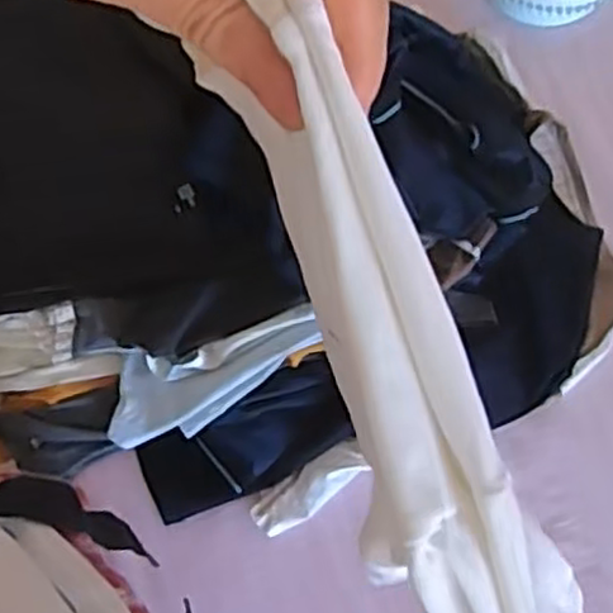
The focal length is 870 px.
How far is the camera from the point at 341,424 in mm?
865

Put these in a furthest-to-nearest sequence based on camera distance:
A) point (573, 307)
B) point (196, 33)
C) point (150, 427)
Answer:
point (573, 307), point (150, 427), point (196, 33)

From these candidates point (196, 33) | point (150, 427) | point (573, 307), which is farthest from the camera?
point (573, 307)

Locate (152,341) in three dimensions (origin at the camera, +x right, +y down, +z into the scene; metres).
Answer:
(-0.151, 0.036, 0.851)

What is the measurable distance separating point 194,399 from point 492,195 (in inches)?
13.69

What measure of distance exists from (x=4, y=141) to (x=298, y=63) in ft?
2.852

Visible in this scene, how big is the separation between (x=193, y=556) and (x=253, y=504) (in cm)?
8.1

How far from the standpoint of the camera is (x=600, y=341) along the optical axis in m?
0.916

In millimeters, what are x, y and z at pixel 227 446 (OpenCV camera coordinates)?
(-79, 140, 848)

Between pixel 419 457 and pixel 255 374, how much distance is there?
65.1 centimetres

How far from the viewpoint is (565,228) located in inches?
37.89

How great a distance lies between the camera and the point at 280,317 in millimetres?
861

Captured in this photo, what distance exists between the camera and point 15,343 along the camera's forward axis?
888mm

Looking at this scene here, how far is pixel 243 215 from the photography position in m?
0.891

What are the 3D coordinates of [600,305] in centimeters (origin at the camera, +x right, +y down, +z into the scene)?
(31.0, 0.2, 93.2)

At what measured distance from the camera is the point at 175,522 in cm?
85.4

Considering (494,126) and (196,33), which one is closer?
(196,33)

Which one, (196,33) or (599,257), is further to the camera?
(599,257)

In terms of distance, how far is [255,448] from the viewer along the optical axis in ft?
2.798

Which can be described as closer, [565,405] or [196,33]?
[196,33]

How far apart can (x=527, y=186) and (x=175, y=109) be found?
1.200 ft

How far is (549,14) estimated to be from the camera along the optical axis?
1.026 m

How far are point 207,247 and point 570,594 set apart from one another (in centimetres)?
60.4
